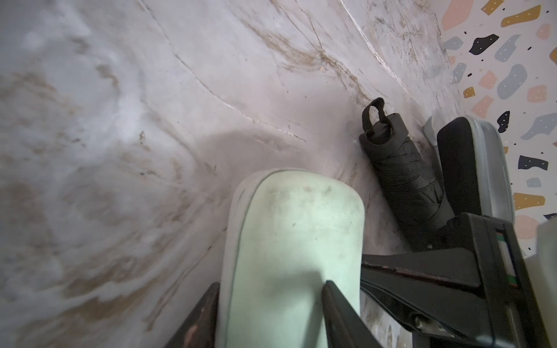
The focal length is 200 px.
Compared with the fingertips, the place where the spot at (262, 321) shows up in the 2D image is lower.
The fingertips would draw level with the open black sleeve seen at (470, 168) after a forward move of 15.0 centimeters.
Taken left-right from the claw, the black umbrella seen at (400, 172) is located 11.8 centimeters to the right.
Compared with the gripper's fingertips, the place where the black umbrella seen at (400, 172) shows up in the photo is higher.
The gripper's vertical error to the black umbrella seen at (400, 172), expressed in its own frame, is 1.2 centimeters up.
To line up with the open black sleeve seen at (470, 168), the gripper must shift right.
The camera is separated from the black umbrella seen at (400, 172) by 18.3 centimeters.
